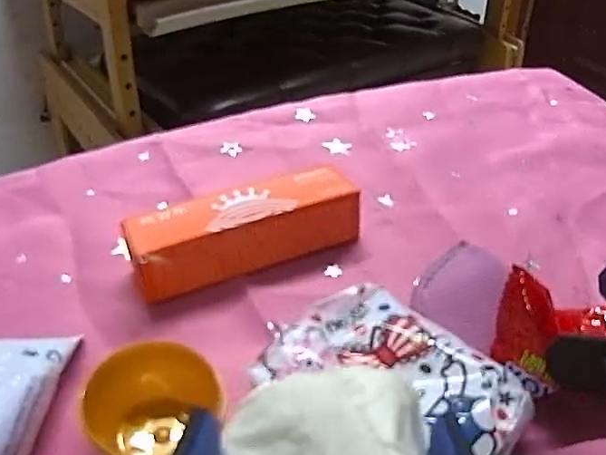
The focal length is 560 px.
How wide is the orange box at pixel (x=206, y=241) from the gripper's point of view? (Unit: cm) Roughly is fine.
3 centimeters or so.
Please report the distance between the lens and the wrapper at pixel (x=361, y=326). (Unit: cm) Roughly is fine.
I'd say 18 centimeters.
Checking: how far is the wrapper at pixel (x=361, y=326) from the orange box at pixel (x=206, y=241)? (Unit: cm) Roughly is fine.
Looks like 6 centimeters.
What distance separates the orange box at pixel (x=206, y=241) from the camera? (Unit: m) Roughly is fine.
The depth is 0.20 meters.
